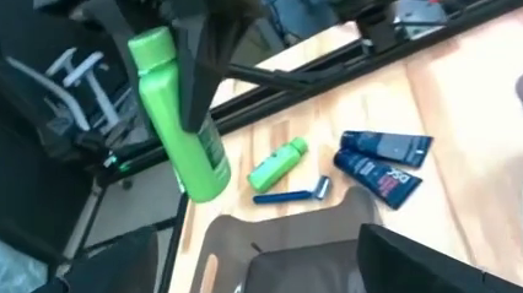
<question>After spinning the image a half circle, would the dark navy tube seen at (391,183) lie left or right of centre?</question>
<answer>left</answer>
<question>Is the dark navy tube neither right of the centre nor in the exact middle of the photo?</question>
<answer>no</answer>
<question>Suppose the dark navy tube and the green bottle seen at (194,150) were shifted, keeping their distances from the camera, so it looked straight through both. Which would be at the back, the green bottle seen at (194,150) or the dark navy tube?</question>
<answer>the dark navy tube</answer>
